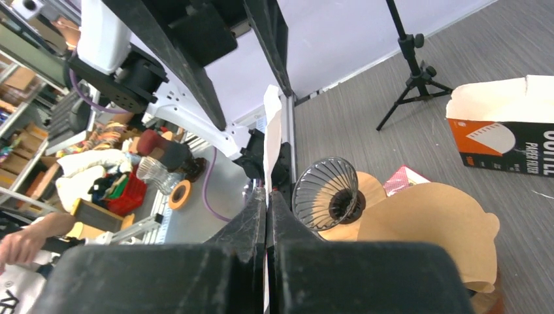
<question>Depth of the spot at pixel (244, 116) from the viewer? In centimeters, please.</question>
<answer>93.5</answer>
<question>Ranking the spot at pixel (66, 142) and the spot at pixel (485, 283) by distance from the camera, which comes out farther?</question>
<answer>spot at pixel (66, 142)</answer>
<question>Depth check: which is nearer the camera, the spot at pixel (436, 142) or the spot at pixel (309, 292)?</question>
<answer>spot at pixel (309, 292)</answer>
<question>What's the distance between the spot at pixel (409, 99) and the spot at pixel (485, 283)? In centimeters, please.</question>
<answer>43.7</answer>
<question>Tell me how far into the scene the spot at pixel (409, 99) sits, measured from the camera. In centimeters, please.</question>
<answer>55.4</answer>
